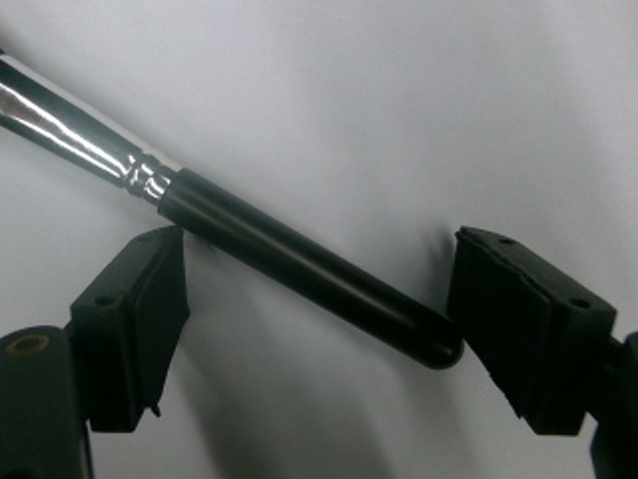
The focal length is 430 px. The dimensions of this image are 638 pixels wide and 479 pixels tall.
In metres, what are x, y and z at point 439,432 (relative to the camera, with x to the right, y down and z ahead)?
(0.035, 0.056, 0.129)

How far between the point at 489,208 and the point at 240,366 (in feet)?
0.27

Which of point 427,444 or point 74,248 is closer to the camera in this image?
point 74,248

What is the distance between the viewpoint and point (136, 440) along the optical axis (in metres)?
0.12

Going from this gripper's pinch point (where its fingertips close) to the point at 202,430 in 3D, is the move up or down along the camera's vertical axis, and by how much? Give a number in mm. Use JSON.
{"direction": "down", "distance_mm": 46}

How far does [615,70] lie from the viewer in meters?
0.12

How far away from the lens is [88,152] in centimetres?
10.1

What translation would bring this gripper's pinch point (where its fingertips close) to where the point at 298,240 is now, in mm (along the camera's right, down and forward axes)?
(-4, -8, -3)

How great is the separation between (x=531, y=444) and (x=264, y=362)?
8.3 cm

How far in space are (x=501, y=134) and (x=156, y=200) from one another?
9.2 cm

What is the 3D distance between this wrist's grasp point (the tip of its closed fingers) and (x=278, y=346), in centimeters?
2.5

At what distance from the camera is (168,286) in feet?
0.28

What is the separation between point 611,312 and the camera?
6.8cm

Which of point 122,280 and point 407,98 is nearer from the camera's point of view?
point 122,280

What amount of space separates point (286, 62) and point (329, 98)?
15 millimetres

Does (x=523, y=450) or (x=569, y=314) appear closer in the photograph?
(x=569, y=314)

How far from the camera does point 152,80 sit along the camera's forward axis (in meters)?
0.11

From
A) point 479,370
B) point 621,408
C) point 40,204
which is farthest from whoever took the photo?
point 479,370

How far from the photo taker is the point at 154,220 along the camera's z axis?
11.0 centimetres

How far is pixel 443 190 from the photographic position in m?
0.12

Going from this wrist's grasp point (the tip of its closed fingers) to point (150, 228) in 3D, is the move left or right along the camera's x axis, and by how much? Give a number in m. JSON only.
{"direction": "left", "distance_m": 0.043}

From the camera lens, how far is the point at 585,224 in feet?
0.41

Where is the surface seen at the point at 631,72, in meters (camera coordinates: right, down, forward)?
(0.082, -0.044, 0.122)

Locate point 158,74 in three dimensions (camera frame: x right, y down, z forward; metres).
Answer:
(-0.041, -0.042, 0.108)

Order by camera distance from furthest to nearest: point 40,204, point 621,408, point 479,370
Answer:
1. point 479,370
2. point 40,204
3. point 621,408

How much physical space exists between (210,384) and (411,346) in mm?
57

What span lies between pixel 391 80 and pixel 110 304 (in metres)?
0.09
